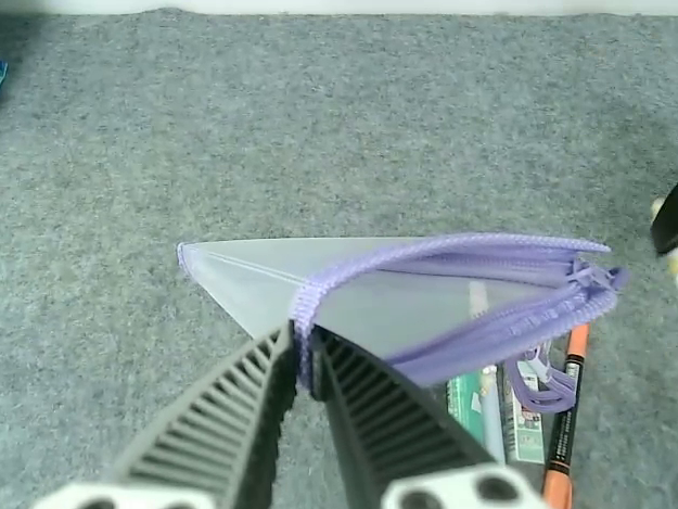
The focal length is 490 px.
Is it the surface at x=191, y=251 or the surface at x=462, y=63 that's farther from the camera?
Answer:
The surface at x=462, y=63
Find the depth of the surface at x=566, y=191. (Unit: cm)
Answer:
39.0 cm
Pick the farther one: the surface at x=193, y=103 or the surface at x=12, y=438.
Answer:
The surface at x=193, y=103
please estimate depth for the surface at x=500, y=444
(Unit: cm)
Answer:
28.8 cm
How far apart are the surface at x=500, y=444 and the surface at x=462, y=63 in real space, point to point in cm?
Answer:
32.8 cm
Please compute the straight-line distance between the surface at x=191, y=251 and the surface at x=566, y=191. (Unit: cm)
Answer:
29.1 cm
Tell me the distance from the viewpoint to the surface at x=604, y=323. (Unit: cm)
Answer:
33.8 cm
